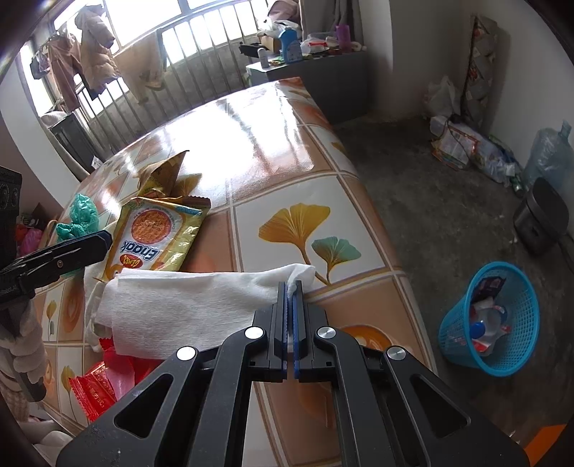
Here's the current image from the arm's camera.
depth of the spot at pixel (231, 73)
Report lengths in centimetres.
roughly 168.2cm
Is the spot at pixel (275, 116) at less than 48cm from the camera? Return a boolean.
true
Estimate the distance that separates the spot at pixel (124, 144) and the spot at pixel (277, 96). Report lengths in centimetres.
roughly 250.1cm
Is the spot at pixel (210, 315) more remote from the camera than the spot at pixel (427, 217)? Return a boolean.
false
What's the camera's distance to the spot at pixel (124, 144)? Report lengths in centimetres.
roughly 174.8cm
